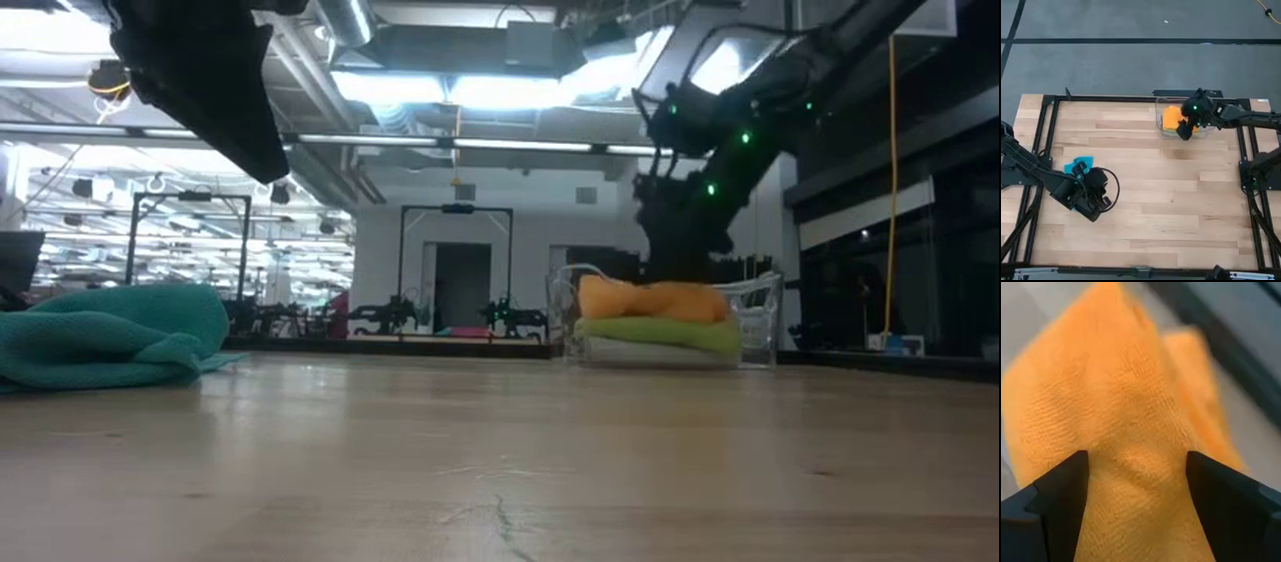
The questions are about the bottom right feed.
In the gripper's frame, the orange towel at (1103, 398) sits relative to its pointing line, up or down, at 2.5 cm up.
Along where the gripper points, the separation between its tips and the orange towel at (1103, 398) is 1.6 cm.
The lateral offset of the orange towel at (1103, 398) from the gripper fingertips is 1.8 cm left.
